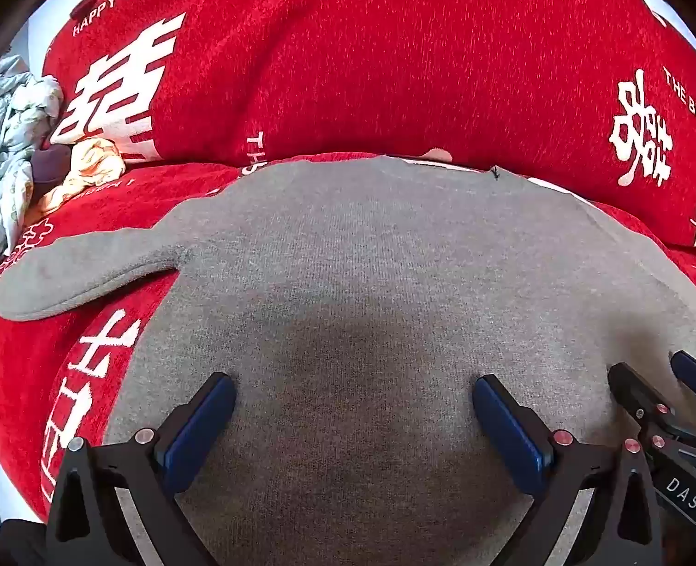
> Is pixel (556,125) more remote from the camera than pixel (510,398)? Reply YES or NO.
YES
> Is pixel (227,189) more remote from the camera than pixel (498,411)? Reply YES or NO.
YES
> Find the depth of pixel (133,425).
3.5 in
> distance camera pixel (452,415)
3.8 in
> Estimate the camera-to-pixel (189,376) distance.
4.2 in
